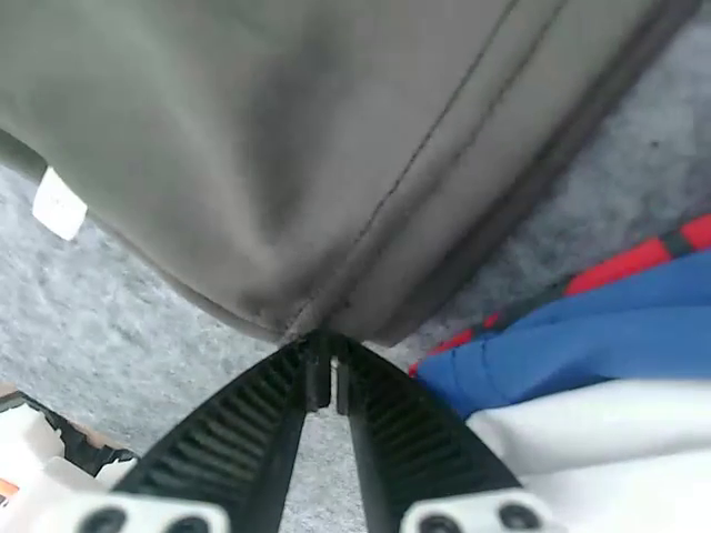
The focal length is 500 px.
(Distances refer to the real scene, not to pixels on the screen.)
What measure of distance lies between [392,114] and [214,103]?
3.7 cm

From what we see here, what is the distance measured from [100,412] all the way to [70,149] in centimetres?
13.7

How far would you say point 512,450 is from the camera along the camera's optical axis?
98 millimetres

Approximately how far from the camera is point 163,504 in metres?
0.074

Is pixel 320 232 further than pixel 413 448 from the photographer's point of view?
Yes

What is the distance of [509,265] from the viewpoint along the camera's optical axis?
0.387ft

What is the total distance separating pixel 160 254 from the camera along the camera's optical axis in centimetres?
13.4

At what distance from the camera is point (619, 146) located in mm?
95

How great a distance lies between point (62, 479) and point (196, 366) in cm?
9.3

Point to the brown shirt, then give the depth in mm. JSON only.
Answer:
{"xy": [334, 146], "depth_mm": 111}

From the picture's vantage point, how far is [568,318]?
102 millimetres

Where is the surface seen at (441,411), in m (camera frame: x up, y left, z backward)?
(-0.029, -0.015, -0.102)

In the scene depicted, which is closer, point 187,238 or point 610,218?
point 610,218

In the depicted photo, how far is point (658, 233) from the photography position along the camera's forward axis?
104 mm

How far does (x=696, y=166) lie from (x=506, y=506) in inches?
2.78

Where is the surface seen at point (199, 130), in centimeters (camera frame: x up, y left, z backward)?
(3.0, 3.6, -11.0)

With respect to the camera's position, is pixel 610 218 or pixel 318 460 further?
pixel 318 460

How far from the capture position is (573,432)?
0.093m
